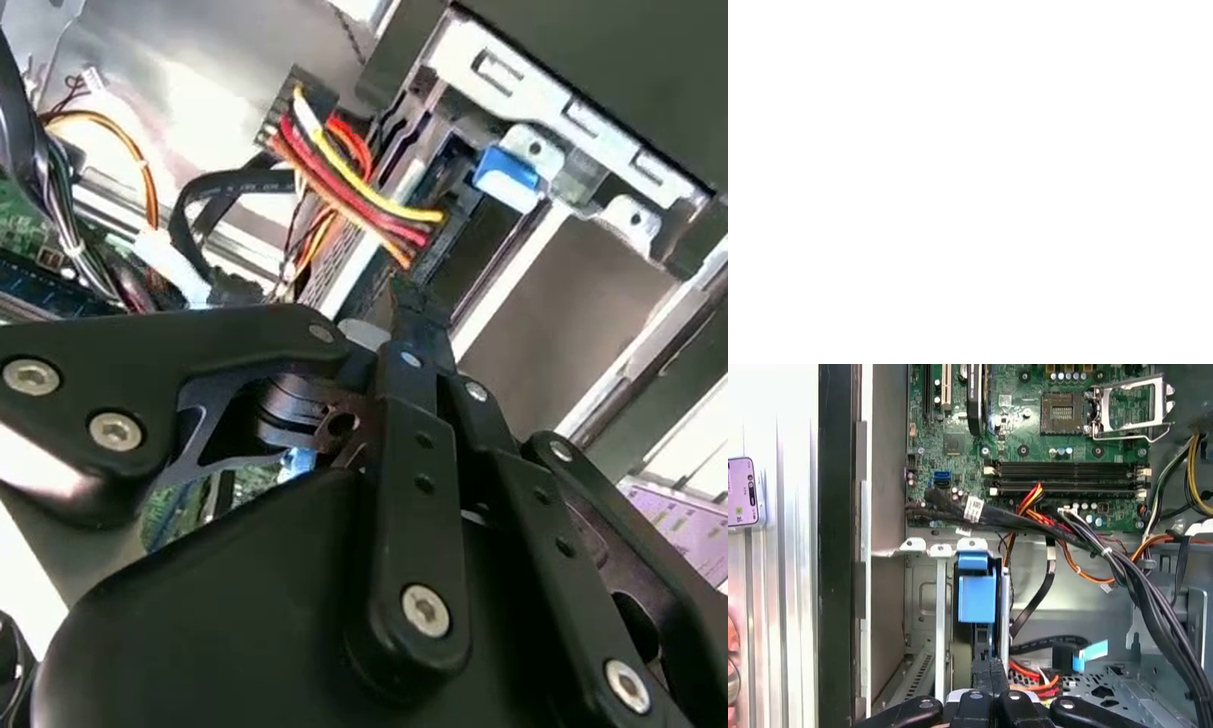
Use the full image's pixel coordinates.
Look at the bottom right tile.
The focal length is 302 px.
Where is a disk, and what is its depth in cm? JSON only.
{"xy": [976, 592], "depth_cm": 17.2}
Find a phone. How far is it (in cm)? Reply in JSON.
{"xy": [742, 490], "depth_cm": 33.1}
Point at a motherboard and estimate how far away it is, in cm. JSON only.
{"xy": [1031, 409], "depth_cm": 30.4}
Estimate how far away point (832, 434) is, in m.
0.156
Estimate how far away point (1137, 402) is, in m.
0.296
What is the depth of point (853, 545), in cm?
16.0
